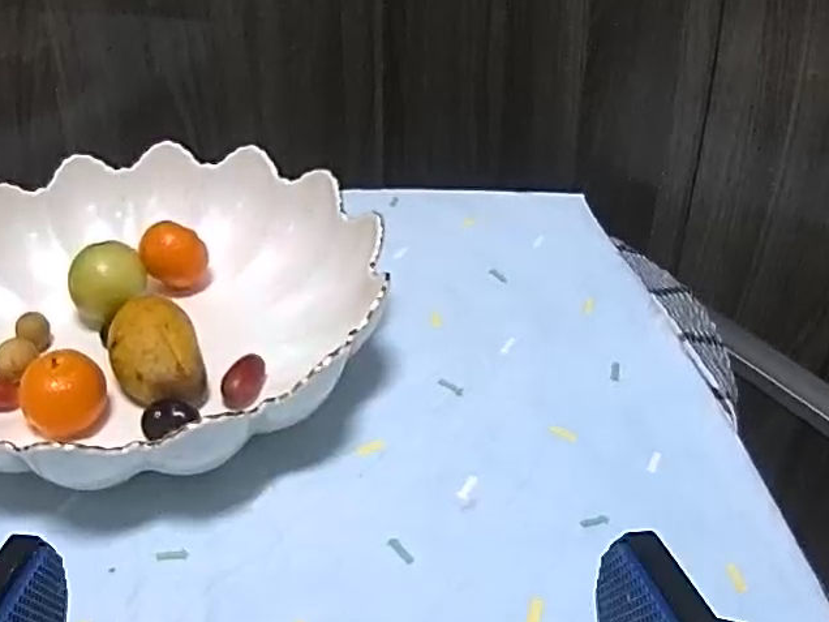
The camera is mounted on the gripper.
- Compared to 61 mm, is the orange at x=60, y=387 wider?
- nope
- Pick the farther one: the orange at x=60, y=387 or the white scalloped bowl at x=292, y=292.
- the white scalloped bowl
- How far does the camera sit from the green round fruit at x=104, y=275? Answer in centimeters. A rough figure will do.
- 45 cm
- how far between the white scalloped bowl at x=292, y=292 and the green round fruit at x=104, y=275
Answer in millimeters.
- 112 mm
